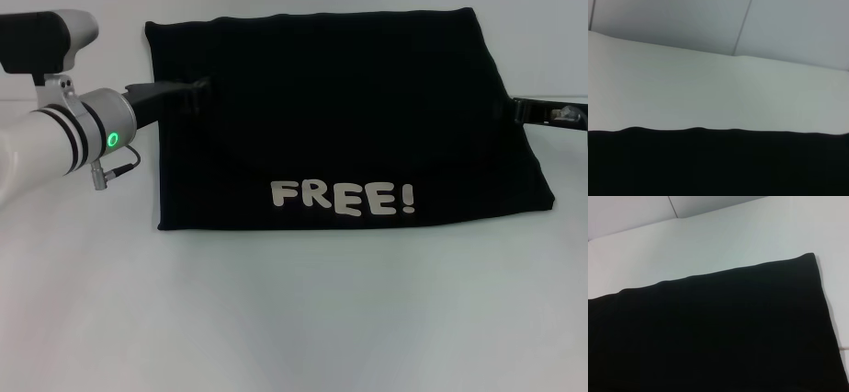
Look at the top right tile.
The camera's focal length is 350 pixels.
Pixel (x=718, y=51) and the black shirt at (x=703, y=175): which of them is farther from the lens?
It's pixel (x=718, y=51).
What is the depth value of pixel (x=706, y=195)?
38.9 cm, roughly.
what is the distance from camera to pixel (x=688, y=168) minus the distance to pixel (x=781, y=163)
Approximately -7.7 cm.
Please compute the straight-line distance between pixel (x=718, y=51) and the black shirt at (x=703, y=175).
I get 55.6 cm.
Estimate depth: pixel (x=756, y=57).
Somewhere near 94.7 cm.
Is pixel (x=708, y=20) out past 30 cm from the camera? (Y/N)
Y
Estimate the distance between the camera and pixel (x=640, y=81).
It's roughly 60.5 cm from the lens.
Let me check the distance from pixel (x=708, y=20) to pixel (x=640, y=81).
About 32.8 cm.
